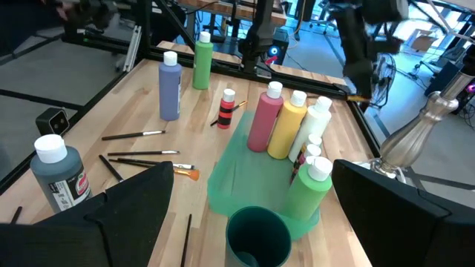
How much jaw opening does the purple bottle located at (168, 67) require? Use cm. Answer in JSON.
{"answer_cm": 4.6}
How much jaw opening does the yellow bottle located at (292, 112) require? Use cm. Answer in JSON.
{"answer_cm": 4.5}
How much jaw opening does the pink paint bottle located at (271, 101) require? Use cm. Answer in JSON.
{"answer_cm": 4.5}
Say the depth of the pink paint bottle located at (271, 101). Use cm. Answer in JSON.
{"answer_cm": 47.7}
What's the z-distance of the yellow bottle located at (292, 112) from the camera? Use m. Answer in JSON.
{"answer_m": 0.473}
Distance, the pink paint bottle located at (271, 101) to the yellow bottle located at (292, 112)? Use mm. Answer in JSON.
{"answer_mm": 48}
